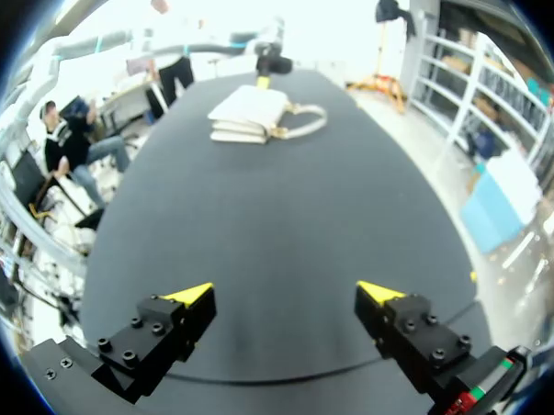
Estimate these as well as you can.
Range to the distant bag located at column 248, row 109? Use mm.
roughly 386 millimetres
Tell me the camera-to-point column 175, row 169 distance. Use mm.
roughly 364 millimetres
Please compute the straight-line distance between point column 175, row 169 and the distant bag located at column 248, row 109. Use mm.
roughly 201 millimetres
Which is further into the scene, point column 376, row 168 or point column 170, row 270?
point column 376, row 168
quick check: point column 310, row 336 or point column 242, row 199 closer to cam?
point column 310, row 336
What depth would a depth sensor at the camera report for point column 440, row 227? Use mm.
roughly 252 millimetres
